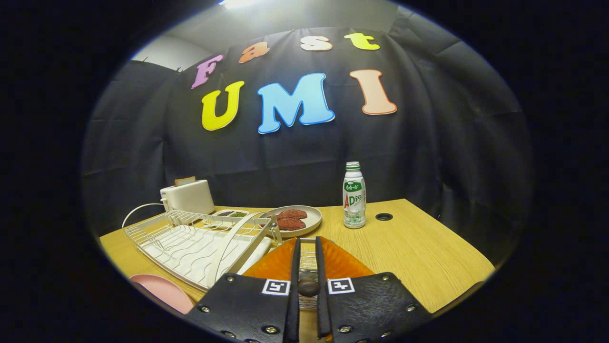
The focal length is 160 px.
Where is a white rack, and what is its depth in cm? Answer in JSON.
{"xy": [190, 240], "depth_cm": 30.9}
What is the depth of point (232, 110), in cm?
66.5
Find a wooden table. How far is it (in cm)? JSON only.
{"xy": [428, 248], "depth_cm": 20.8}
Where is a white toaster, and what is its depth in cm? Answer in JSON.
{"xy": [188, 196], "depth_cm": 46.5}
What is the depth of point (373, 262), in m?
0.225
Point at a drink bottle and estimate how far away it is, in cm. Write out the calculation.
Location: (354, 195)
Endpoints: (342, 195), (366, 195)
Size in the image = 366 - 342 = 24 px
Real size ≈ 6.0 cm
Depth = focal length × real size / size in the image = 160 × 6.0 / 24 = 40.0 cm
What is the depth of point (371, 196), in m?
0.604
